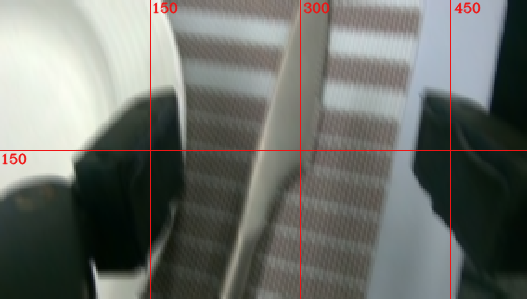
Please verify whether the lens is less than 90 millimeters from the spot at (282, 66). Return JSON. {"result": false}
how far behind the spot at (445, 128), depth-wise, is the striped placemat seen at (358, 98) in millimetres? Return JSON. {"result_mm": 64}
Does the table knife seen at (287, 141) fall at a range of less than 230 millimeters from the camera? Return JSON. {"result": true}
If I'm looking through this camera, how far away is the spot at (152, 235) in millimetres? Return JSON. {"result_mm": 85}
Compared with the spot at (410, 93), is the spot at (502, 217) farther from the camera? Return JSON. {"result": false}
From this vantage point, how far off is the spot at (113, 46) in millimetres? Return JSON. {"result_mm": 147}
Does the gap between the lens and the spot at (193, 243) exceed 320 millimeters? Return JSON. {"result": false}
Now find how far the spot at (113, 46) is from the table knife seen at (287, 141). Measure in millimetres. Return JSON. {"result_mm": 76}
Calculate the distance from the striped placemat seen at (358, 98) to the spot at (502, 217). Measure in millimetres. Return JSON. {"result_mm": 86}
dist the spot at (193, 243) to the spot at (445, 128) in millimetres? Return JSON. {"result_mm": 109}
